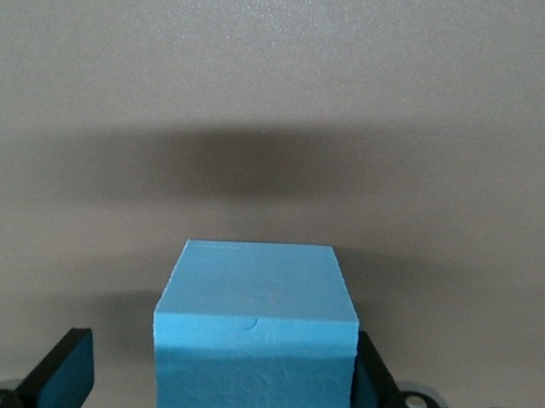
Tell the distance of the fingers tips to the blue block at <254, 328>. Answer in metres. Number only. 0.049
